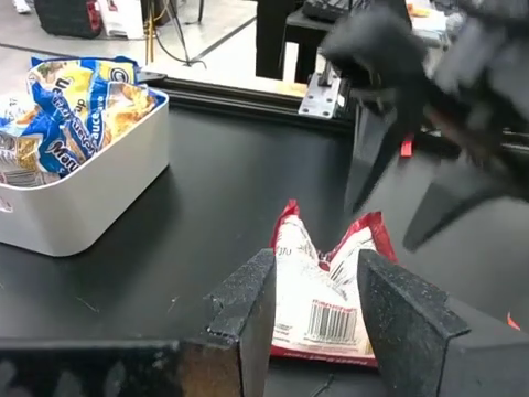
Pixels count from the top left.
Moving the white bin @ (63,213) over to the packet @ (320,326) requires a horizontal shift in the frame to the right.
Considering only the image's vertical axis, the way the white bin @ (63,213) lies from the packet is up.
